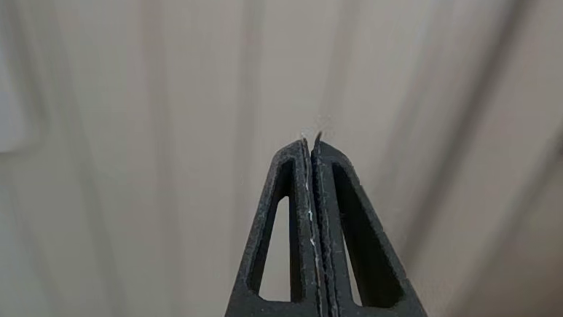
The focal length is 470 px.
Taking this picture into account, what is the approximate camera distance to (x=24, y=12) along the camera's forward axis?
0.487m

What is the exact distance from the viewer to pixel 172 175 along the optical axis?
0.666m

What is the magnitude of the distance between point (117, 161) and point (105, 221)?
134 mm

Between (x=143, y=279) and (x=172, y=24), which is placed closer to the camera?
(x=172, y=24)

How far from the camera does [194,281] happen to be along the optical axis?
865 mm

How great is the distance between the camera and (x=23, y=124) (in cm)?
57.9

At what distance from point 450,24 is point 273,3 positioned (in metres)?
0.208

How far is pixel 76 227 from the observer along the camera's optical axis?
0.722 m

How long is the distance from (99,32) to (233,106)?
17.8 centimetres

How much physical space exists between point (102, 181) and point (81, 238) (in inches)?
5.63

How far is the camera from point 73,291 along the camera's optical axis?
84.6 centimetres

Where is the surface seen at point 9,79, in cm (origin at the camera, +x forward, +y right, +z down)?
(52.4, -31.6, -9.1)

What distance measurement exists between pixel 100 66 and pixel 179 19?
0.369 ft

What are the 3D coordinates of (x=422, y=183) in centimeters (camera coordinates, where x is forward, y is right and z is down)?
(74.6, 21.9, 4.1)

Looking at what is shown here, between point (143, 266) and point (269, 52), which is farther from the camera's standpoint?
point (143, 266)

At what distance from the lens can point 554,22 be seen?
0.524 m

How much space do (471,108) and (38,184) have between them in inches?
24.00

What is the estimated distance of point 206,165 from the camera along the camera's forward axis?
25.87 inches

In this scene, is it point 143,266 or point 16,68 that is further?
point 143,266

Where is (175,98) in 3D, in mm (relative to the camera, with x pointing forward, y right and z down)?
(578, -135, -74)

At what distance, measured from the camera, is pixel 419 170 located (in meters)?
0.721
